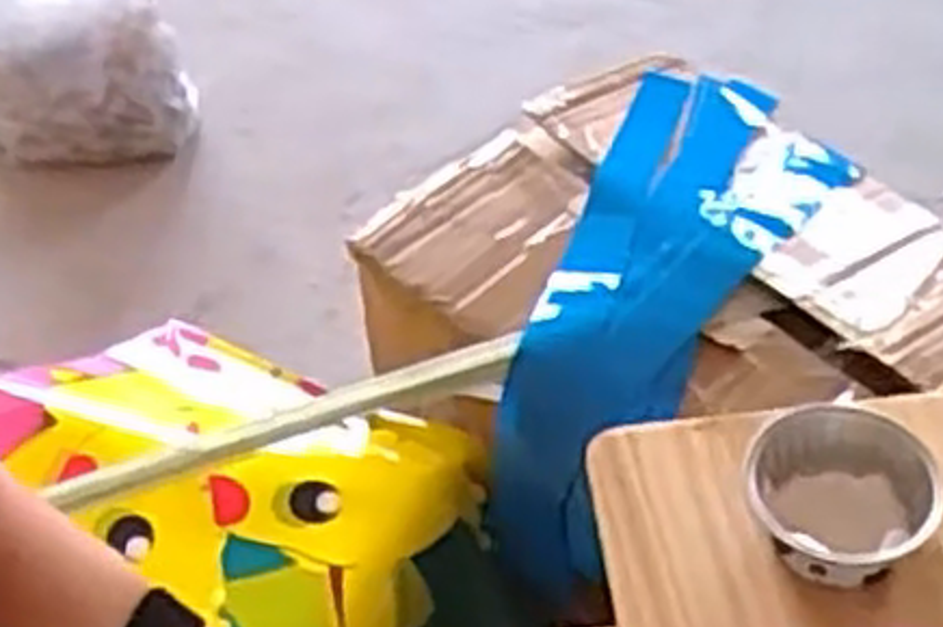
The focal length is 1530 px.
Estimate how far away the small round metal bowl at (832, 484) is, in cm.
67.4
